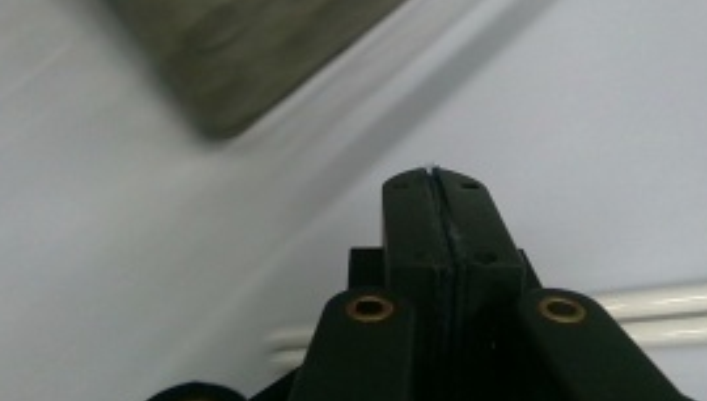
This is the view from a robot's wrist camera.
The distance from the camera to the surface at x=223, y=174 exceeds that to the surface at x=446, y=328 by 7.5 cm.
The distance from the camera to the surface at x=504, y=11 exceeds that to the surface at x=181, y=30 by 4.9 cm.
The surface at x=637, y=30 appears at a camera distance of 15.5 cm.
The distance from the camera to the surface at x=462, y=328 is 7.8 cm.
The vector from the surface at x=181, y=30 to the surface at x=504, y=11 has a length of 9.4 cm.
